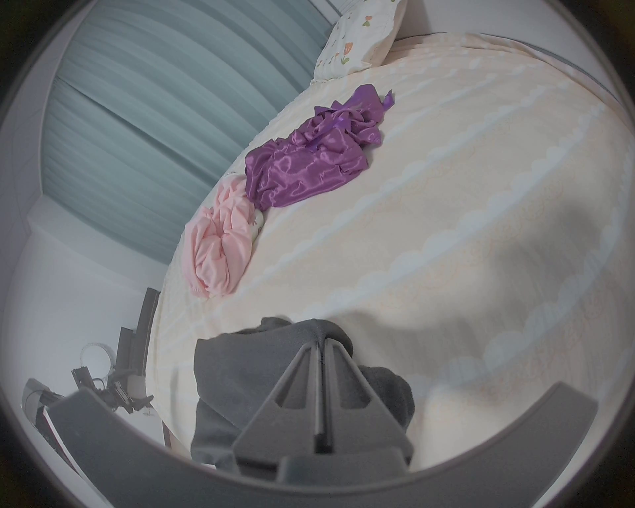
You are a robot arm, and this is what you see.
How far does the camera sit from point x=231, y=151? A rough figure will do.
1224 mm

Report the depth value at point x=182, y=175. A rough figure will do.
1262 mm

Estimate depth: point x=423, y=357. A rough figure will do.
84 mm

